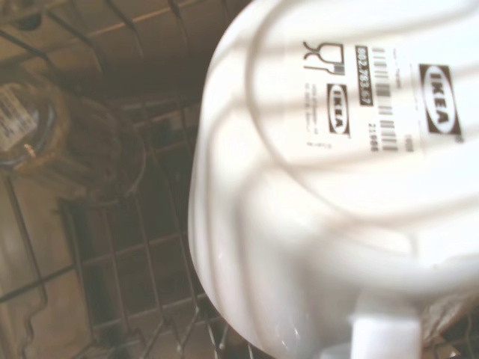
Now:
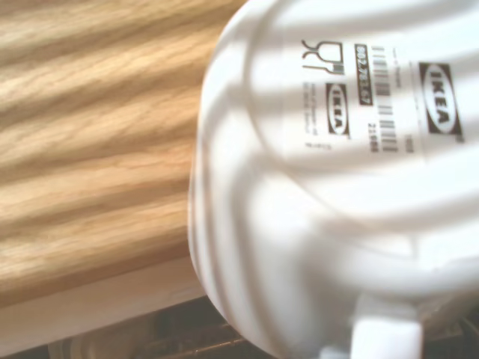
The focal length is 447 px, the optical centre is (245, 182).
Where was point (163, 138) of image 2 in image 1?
out of view
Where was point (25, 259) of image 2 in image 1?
out of view
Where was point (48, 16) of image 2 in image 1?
out of view
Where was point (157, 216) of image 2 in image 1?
out of view
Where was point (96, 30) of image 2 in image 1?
out of view
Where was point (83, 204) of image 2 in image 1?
out of view
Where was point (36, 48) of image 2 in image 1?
out of view
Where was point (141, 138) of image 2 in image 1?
out of view
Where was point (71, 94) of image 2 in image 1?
out of view
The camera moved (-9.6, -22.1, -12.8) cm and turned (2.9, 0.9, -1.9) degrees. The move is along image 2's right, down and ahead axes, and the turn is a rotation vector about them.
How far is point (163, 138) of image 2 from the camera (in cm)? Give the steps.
Match in image 1: out of view, so can't triangulate
Depth ≈ 18.0 cm
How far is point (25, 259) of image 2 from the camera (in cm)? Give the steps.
Match in image 1: out of view, so can't triangulate
Depth ≈ 17.1 cm
